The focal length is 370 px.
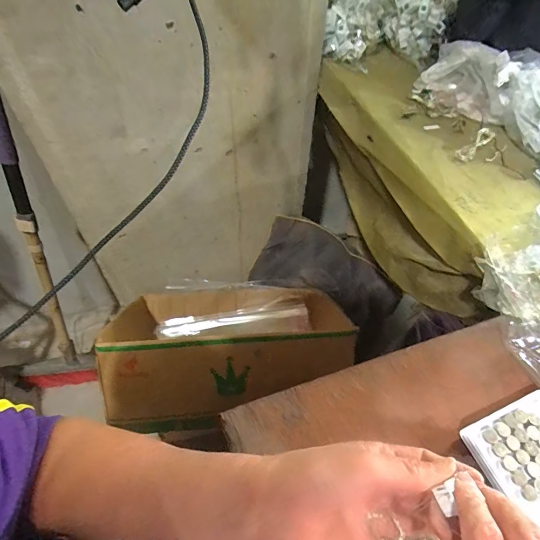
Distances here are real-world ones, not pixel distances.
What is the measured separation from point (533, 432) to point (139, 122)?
63.8 centimetres

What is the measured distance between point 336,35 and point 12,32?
0.441m

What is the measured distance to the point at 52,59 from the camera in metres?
0.545

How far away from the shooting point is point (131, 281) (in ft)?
2.873

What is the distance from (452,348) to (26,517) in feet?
1.233

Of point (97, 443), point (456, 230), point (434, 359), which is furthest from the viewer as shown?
point (456, 230)

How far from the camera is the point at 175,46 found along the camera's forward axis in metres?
0.569

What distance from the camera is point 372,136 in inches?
21.64

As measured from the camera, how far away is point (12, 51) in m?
0.504

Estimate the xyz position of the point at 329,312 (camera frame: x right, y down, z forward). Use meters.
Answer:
(0.144, 0.103, 0.876)

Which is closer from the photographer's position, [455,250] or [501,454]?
[501,454]

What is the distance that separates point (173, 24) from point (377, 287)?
623 mm

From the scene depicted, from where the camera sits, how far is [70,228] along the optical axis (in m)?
1.045

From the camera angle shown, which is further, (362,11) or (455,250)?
(362,11)

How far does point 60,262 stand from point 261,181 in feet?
2.344

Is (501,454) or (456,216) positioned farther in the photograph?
(456,216)

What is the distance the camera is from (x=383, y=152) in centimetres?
52.8

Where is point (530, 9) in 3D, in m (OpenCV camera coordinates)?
(0.376, -0.373, 0.537)

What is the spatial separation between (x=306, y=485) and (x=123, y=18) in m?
0.562

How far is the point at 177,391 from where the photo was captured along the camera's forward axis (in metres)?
0.617

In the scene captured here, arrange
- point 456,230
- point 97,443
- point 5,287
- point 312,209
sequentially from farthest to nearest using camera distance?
point 312,209, point 5,287, point 456,230, point 97,443

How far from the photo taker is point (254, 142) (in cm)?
71.3

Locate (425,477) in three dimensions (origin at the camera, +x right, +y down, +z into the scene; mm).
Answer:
(93, 125, 208)
